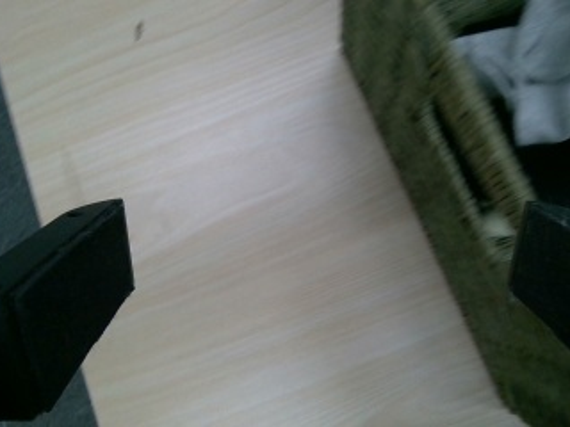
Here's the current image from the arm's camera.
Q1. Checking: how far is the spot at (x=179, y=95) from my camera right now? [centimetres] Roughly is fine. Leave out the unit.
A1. 28

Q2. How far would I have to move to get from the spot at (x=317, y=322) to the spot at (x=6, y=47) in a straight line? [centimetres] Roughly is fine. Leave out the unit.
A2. 31

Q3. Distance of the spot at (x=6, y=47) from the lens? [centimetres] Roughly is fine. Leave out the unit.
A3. 30

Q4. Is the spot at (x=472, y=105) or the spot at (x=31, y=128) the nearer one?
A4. spot at (x=472, y=105)

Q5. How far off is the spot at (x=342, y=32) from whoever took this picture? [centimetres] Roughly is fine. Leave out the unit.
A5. 24

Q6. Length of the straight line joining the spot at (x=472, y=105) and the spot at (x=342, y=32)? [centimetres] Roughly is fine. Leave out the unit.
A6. 14

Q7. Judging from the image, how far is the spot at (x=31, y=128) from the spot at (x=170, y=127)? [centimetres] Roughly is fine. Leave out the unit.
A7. 11

